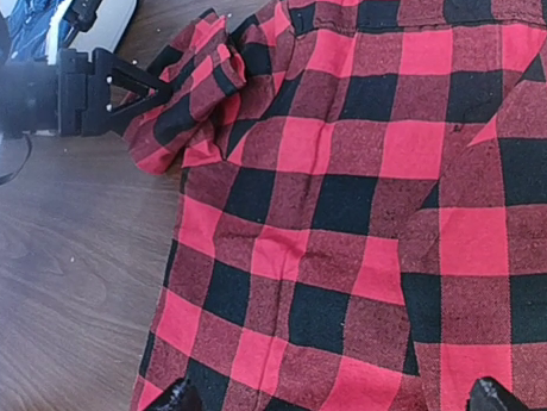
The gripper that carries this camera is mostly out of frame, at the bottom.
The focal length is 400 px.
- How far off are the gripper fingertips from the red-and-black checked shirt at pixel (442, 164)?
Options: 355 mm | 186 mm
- 186 mm
